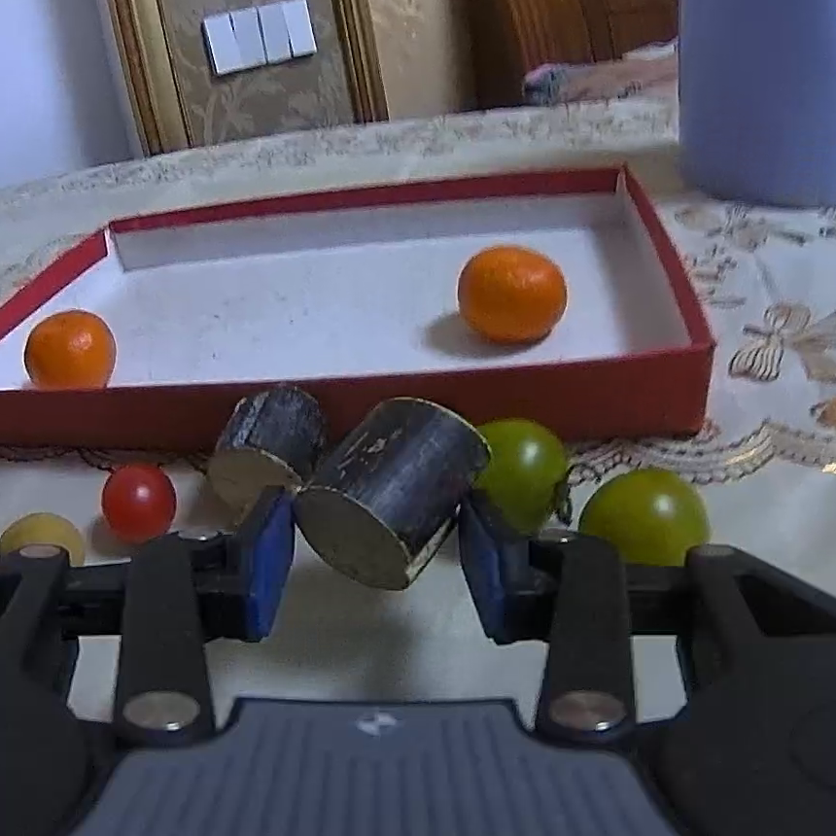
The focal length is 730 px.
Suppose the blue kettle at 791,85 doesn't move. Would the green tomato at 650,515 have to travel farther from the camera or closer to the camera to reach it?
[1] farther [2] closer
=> [1]
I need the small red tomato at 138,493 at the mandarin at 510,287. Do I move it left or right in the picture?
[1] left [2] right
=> [2]
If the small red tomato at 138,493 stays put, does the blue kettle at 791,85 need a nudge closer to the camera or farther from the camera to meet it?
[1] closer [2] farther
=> [1]
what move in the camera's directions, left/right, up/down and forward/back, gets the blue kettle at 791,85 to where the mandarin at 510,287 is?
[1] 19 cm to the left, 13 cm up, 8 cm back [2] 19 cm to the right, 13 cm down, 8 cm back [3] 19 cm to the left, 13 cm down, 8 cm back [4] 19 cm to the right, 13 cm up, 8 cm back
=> [3]
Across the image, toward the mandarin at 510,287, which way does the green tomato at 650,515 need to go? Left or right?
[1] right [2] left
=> [2]
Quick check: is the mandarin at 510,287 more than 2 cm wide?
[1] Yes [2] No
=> [1]
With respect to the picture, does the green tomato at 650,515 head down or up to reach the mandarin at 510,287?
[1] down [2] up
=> [2]
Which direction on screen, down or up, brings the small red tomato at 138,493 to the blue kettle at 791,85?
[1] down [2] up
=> [2]
